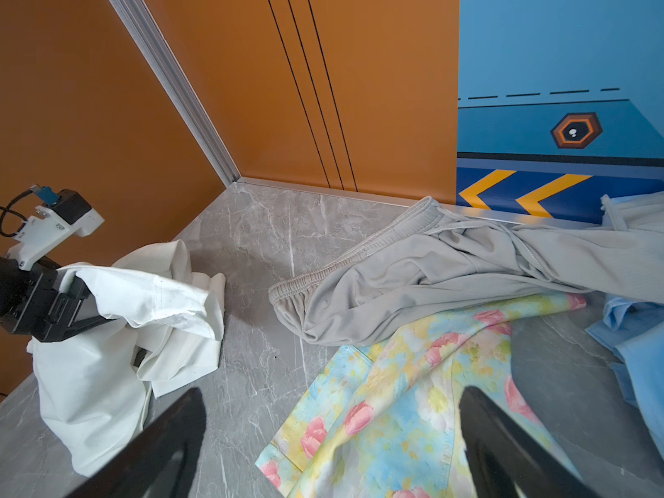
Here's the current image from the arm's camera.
[request] In which direction and by how much should the end effector translate sideways to align with the cloth at (370, 436) in centimeters? Number only. Use signs: + is right.
[reply] 4
[request] Lateral offset, tool tip to the grey garment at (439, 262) in centimeters? Number only. Positive means right.
[reply] 14
[request] Where is the cloth at (370, 436) vertically relative to where my hand is pointing, in the wrist camera image in centimeters? Number only. Positive means down.
[reply] 19
